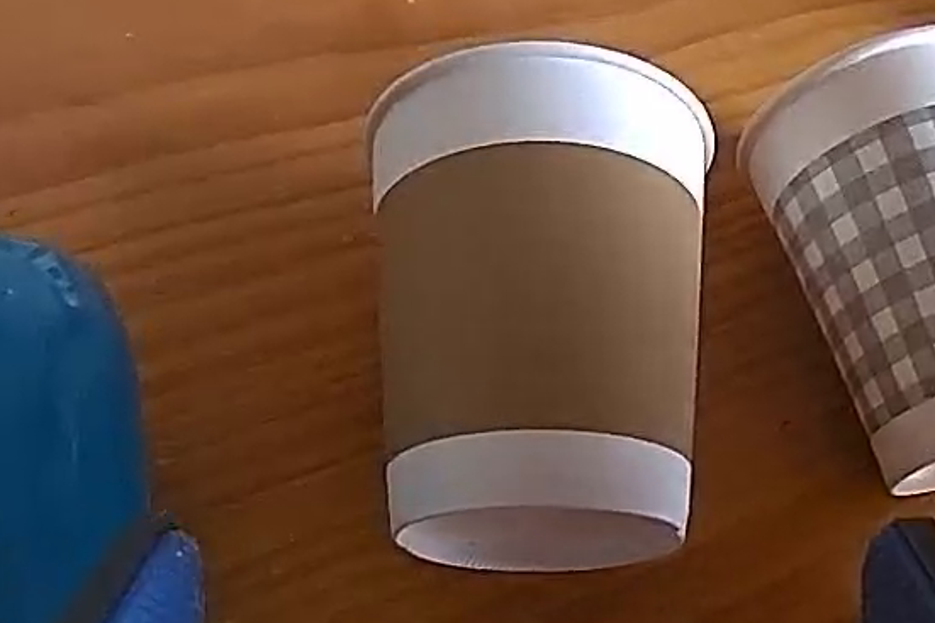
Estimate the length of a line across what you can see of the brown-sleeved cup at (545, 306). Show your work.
Physical size ≈ 5.7 cm
Edges: (377, 306), (699, 306)
Size in the image = 699 − 377 = 322 px
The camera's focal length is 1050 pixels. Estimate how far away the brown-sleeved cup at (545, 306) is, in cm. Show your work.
Distance = focal length × physical size / size in the image = 1050 × 5.7 / 322 = 18.6 cm
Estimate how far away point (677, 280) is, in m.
0.185
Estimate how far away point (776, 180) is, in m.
0.222
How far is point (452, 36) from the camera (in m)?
0.285
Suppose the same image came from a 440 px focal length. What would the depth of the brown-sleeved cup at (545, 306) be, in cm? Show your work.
Distance = focal length × physical size / size in the image = 440 × 5.7 / 322 = 7.8 cm
